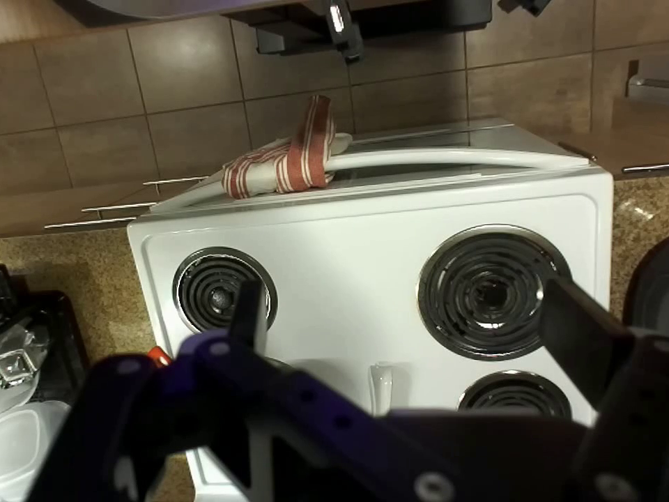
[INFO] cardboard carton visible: no
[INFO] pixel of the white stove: column 343, row 278
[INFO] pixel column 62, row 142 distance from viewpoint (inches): 67.5
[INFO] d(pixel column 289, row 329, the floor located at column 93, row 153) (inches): 48.1
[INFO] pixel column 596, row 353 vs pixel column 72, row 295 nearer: pixel column 596, row 353
